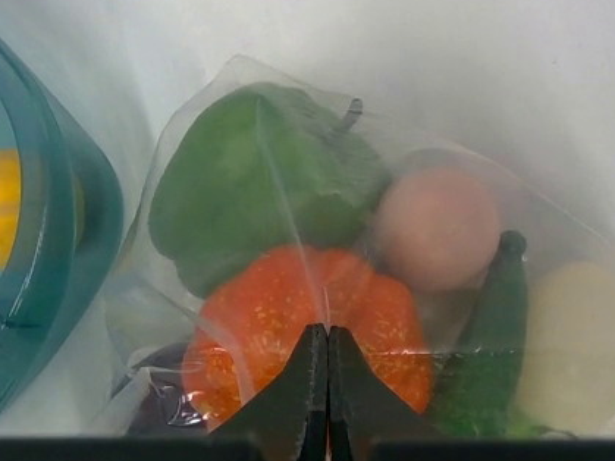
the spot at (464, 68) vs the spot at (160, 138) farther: the spot at (160, 138)
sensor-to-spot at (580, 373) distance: 8 inches
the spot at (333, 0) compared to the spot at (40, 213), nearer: the spot at (40, 213)
